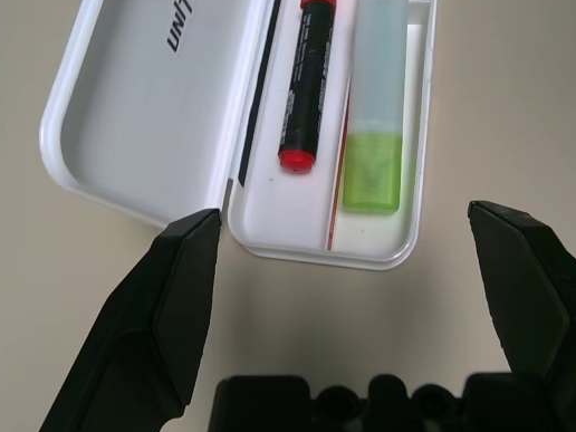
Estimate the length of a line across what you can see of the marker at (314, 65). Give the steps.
Real size ≈ 1.7 cm
Endpoints: (294, 62), (327, 68)
Size in pixels = √((327 − 294)² + (68 − 62)²) = 34 px
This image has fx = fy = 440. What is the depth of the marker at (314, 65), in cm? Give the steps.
Depth = focal length × real size ÷ size in pixels = 440 × 1.7 ÷ 34 = 22.0 cm
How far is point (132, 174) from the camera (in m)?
0.167
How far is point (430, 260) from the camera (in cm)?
19.3
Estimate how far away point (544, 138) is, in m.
0.204
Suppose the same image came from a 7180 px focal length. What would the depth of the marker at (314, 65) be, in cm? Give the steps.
Depth = focal length × real size ÷ size in pixels = 7180 × 1.7 ÷ 34 = 359.0 cm
